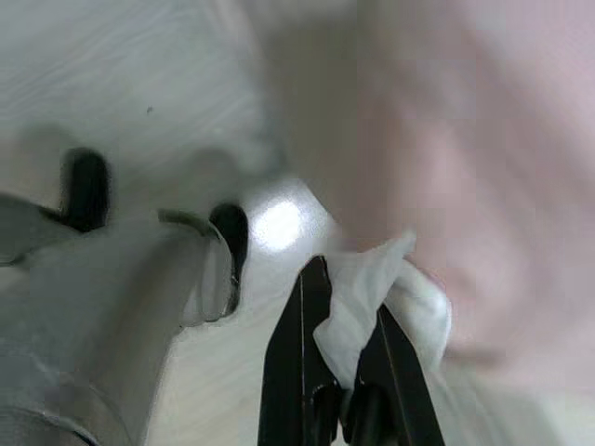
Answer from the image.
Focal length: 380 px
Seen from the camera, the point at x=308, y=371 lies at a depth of 0.067 m.
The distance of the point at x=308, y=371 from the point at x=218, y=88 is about 0.579 m.
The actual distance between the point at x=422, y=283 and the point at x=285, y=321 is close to 0.038 m.
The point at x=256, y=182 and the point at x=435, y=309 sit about 0.537 m from each other.
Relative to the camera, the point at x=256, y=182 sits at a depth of 0.614 m.
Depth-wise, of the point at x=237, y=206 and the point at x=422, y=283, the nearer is the point at x=422, y=283.
